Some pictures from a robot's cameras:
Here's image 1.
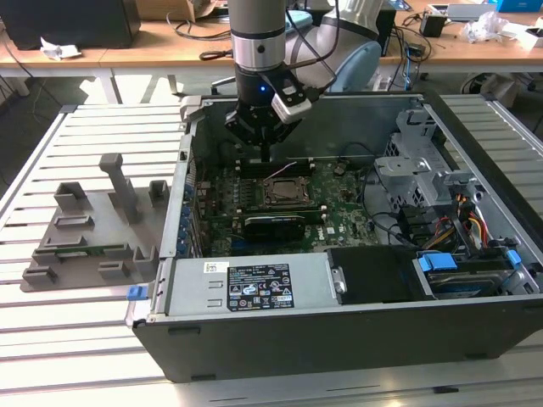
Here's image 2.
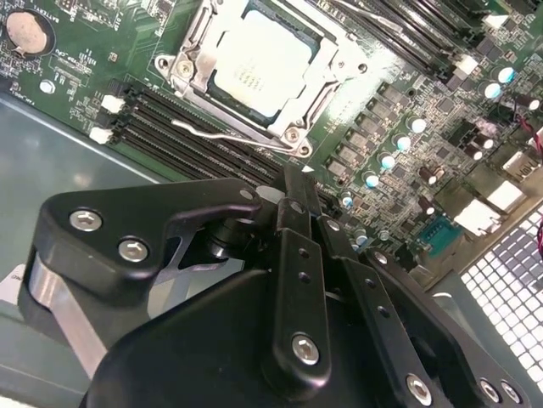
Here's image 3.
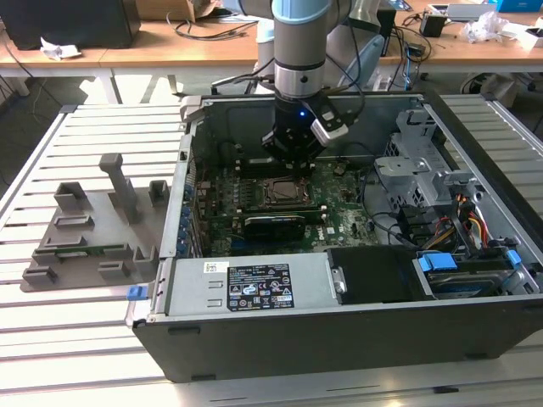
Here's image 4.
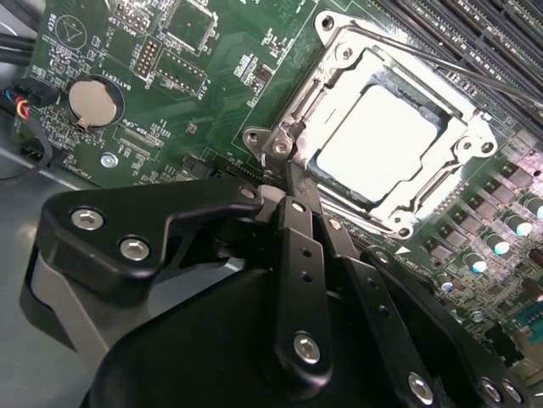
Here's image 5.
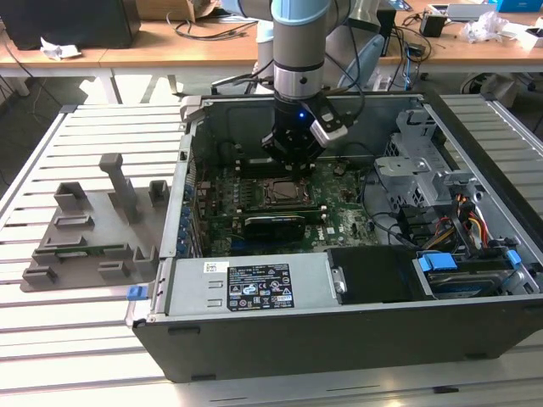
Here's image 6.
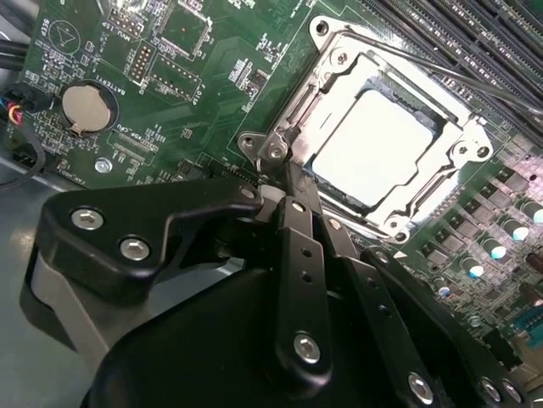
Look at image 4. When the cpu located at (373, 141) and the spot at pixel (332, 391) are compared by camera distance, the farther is the cpu located at (373, 141).
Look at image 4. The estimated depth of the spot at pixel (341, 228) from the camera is 13.0 cm.
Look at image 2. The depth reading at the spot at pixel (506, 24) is 17.5 cm.
